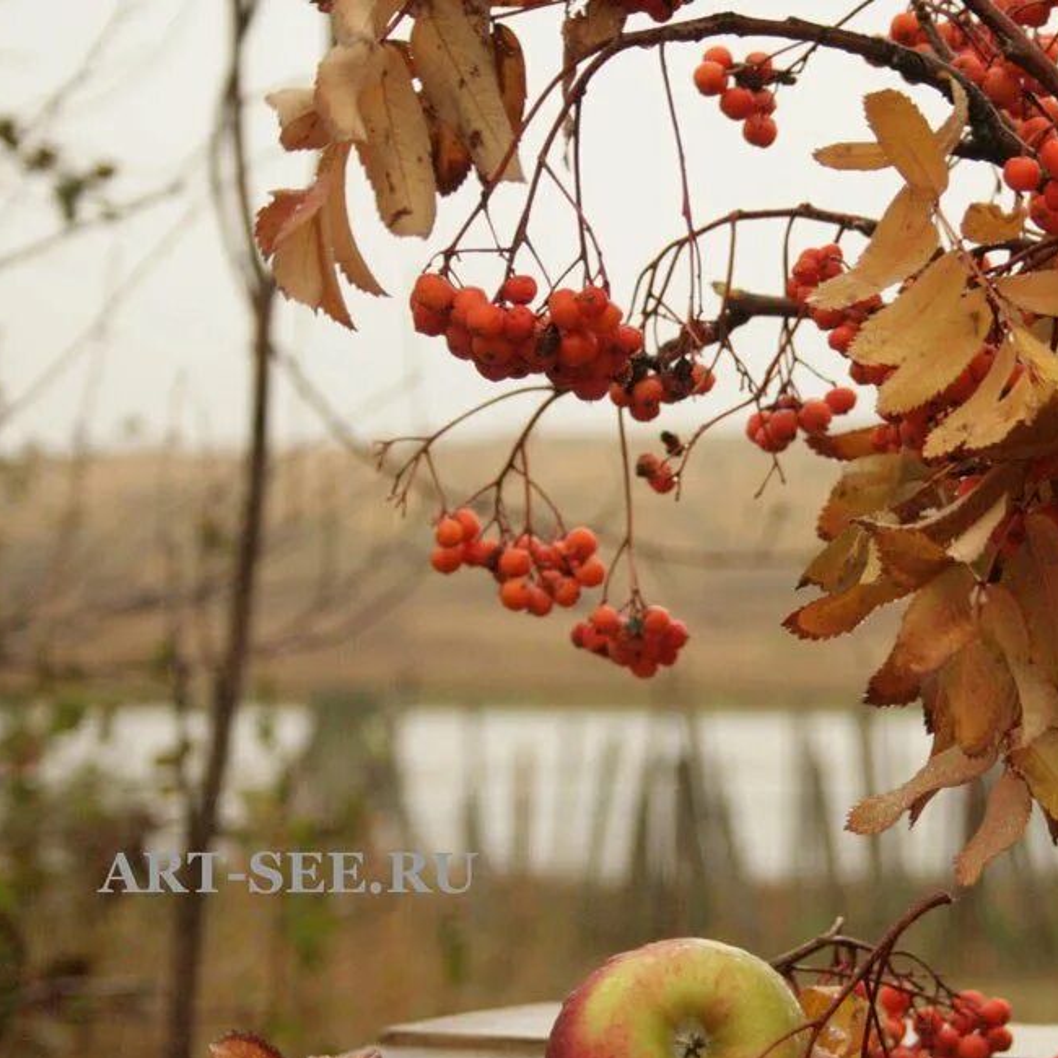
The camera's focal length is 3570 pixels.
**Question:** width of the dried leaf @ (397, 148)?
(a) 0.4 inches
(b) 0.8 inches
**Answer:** b

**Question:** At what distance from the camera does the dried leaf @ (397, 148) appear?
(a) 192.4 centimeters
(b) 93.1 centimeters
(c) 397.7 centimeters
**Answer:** b

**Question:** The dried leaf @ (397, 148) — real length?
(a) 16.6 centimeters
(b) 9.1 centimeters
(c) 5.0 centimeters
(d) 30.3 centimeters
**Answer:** c

